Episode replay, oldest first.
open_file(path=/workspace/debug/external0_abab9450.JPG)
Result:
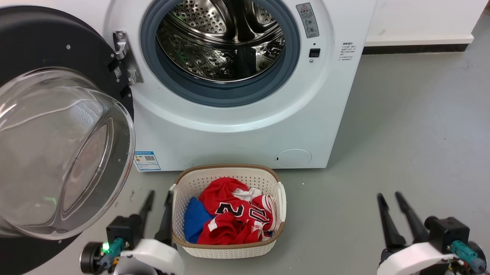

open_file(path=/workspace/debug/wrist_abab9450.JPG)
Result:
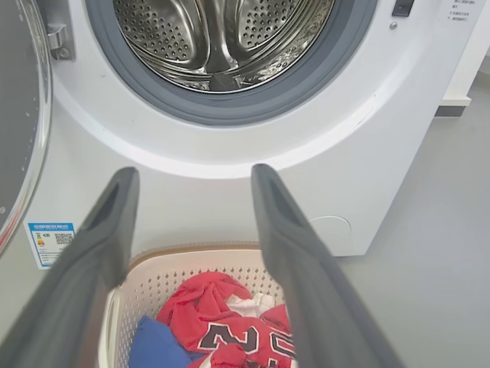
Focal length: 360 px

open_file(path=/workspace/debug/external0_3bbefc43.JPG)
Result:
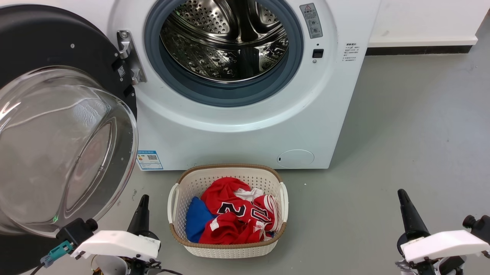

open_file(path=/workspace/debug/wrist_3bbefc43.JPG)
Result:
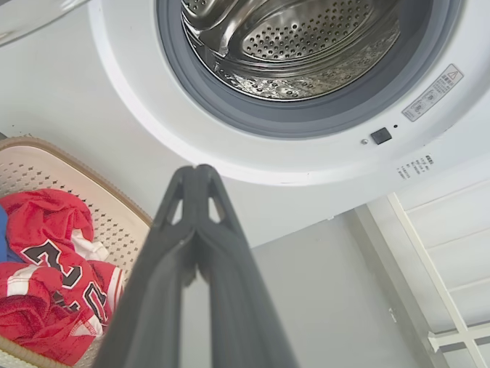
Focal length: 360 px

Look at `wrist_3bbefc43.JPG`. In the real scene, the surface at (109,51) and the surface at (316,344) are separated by 98.4 cm, point to point.
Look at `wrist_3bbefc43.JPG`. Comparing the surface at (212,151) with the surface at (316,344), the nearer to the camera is the surface at (212,151).
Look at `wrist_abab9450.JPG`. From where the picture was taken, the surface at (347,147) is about 53.1 cm away.
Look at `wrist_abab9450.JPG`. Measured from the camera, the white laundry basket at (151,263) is 51.2 cm away.
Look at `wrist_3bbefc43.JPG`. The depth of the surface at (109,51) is 43.2 cm.
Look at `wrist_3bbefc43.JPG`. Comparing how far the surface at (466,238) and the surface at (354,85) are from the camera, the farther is the surface at (466,238).
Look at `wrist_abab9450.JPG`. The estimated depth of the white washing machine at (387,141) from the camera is 53.8 cm.
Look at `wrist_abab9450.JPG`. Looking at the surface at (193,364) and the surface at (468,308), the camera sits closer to the surface at (193,364).
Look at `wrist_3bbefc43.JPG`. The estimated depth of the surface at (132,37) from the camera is 42.2 cm.
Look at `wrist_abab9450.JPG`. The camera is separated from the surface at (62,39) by 37.3 cm.
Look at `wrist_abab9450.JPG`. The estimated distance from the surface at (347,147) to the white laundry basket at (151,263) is 33.0 cm.
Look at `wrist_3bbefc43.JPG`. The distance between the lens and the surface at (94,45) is 41.1 cm.
